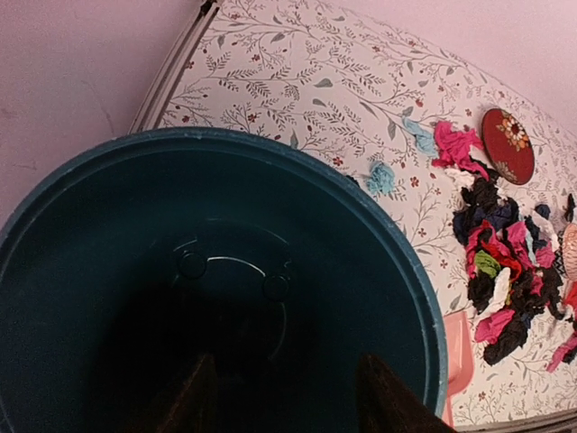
- Please tell me how far I should go up or down in the gripper frame to center on the dustpan at pixel <454, 356>.
1: down by 29 centimetres
2: up by 29 centimetres
- 1
- Say how the jaws should travel, in their own frame, to arrive at the bin at pixel <343, 234>.
1: right by 3 centimetres, up by 0 centimetres and forward by 9 centimetres
2: left by 3 centimetres, up by 0 centimetres and forward by 9 centimetres
- 1
- Do you need to move left to be aligned with the dustpan at pixel <454, 356>?
1: Yes
2: No
- 2
- Project the fingertip-to-dustpan at pixel <454, 356> vector onto the approach axis: how long is it?
1: 20 centimetres
2: 36 centimetres
- 1
